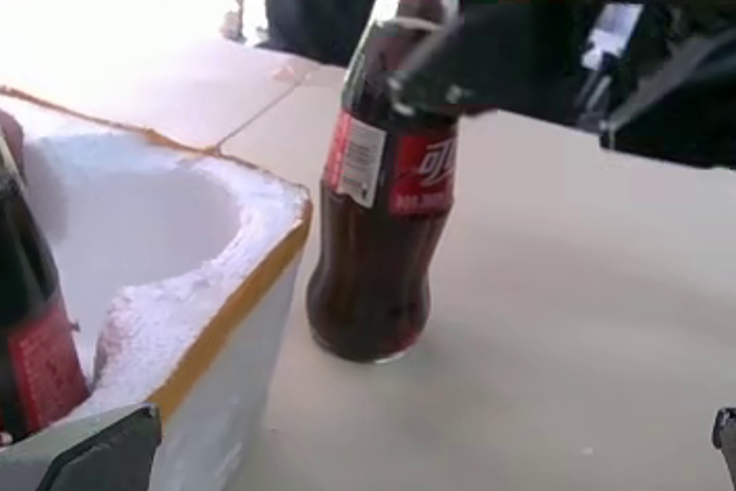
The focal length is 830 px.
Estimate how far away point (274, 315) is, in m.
0.275
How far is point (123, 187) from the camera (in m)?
0.270
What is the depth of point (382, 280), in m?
0.340
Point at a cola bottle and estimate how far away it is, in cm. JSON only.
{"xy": [386, 191], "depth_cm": 31.4}
